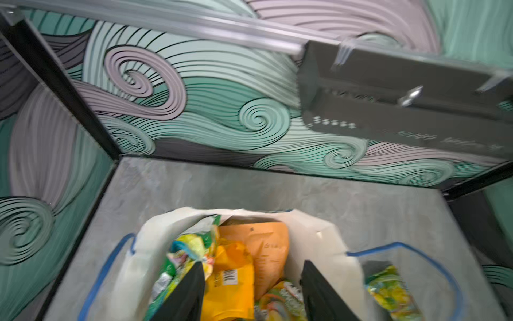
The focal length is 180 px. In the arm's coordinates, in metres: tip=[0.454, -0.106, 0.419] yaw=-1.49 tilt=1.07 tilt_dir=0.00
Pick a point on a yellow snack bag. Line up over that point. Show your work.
Yellow snack bag: at (228, 299)
Spot straight below the gripper: (231, 287)
Error right in the image ≈ -0.004 m
Error up in the image ≈ -0.014 m
Image right, in the arm's axes = (cos(yaw), sin(yaw)) = (cos(-1.49), sin(-1.49)) = (0.081, -0.997)
Image up, in the arm's axes = (-sin(yaw), cos(yaw)) = (0.997, 0.081)
Move = error right × image right + error up × image up = -0.004 × (0.081, -0.997) + (-0.014) × (0.997, 0.081) = (-0.014, 0.003) m
Goal = tip + move = (0.454, -0.106) + (-0.014, 0.003) = (0.440, -0.103) m
Distance to move = √((-0.014)² + 0.003²) = 0.014 m
Lined up before moving (within 0.02 m)? 0.014 < 0.02, so yes
